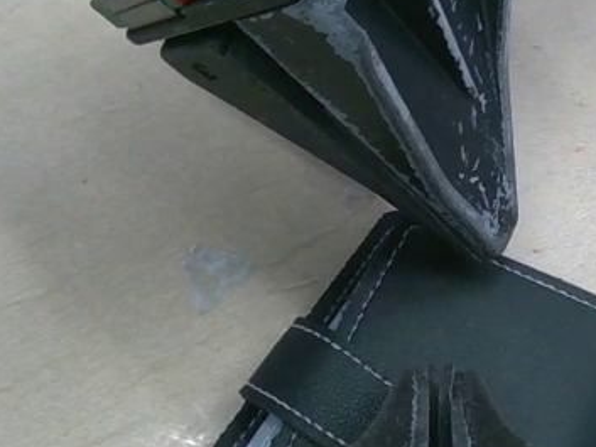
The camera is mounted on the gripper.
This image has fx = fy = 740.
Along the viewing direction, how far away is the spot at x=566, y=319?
16.6 centimeters

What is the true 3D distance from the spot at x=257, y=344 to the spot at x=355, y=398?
3.5 centimeters

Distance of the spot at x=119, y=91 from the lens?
22.1 centimeters

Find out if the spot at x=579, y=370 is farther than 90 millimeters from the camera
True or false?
true

